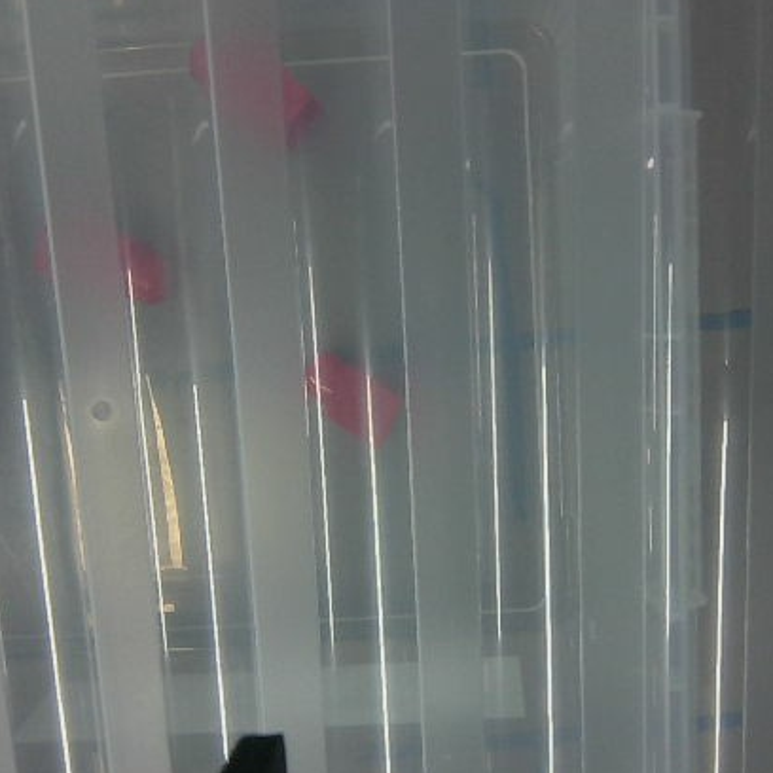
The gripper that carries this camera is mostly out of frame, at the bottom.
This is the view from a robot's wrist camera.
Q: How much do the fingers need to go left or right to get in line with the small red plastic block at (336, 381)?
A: 6.7 cm to the left
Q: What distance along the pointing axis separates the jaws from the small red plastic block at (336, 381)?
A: 16.5 cm
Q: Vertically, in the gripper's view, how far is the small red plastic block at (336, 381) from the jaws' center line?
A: 6.3 cm up
